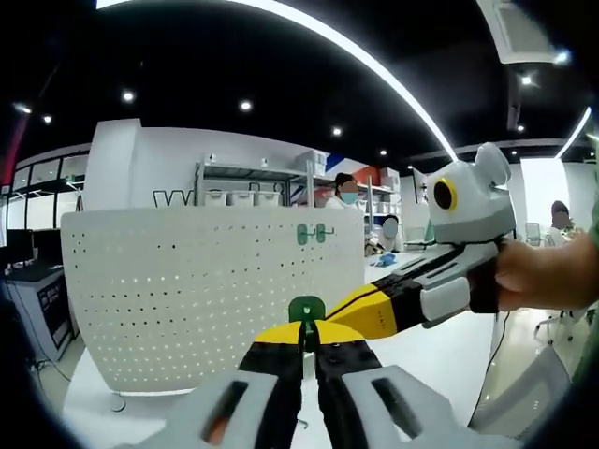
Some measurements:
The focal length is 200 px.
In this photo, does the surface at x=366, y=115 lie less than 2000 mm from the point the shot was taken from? No.
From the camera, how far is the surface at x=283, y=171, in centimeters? About 258.5 cm.
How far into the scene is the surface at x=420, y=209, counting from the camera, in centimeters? About 463.3 cm.
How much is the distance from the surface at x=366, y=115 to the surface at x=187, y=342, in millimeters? About 3699 mm.
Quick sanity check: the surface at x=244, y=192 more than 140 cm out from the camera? Yes.
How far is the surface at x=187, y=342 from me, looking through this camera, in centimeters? About 27.0 cm.
